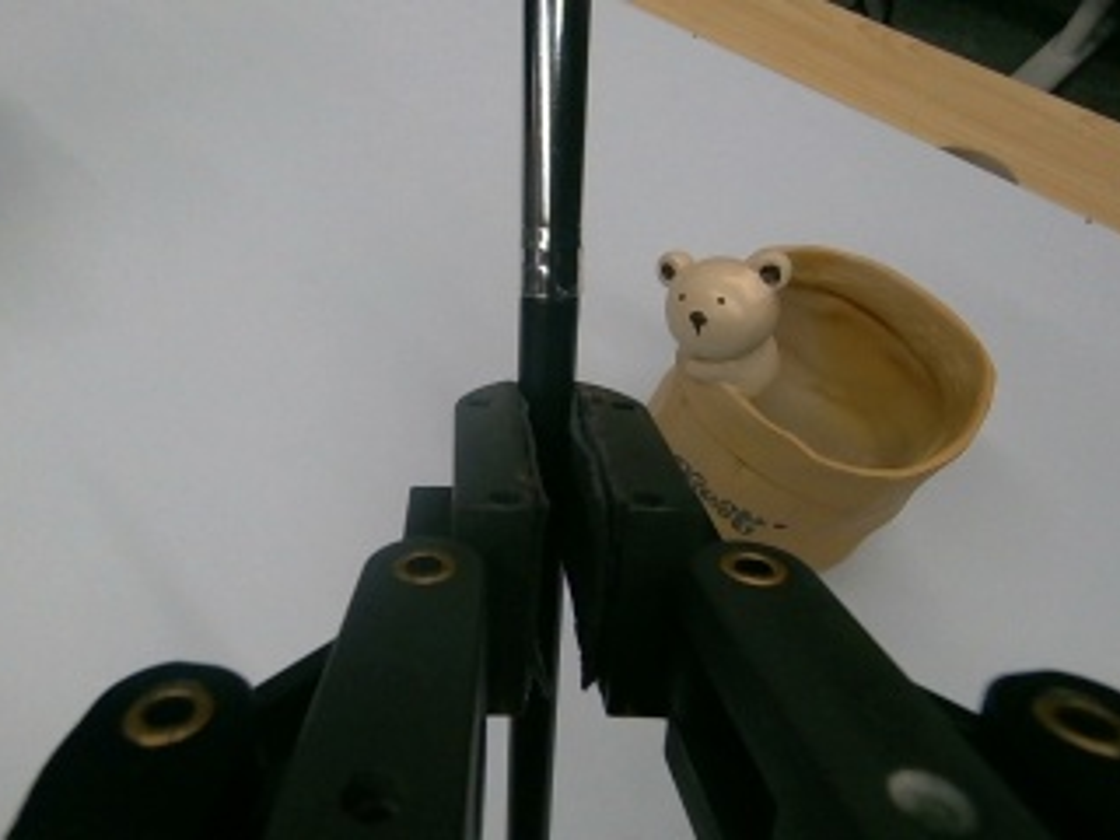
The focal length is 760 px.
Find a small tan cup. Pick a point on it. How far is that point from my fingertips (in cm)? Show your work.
Where the fingertips would meet: at (538, 464), depth ≈ 11.2 cm
Small tan cup: at (838, 428), depth ≈ 25.9 cm
Ahead = object depth - fingertip depth = 25.9 - 11.2 = 14.7 cm
Right of the fingertips ≈ 11.4 cm
Down from the fingertips ≈ -0.3 cm
Straight-line distance = √(ahead² + right² + down²) = √(14.7² + 11.4² + (-0.3)²) = 18.6 cm
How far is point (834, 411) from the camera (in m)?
0.258
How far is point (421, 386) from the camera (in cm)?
29.7
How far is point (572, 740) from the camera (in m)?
0.229
